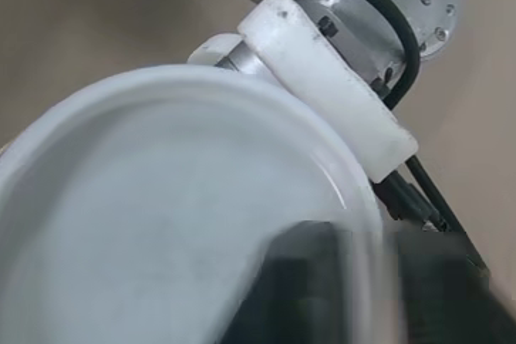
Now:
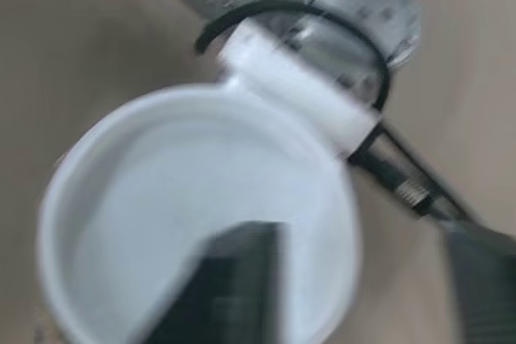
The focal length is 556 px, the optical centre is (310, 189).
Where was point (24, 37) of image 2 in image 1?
out of view
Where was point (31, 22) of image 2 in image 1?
out of view
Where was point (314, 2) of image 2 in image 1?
out of view
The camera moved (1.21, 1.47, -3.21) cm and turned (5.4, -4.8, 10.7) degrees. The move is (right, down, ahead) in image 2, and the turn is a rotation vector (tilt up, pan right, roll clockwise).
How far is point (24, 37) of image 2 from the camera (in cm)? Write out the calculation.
In image 1: out of view, so can't triangulate
Depth by eye ≈ 26.0 cm
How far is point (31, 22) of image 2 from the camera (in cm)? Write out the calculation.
In image 1: out of view, so can't triangulate
Depth by eye ≈ 26.4 cm
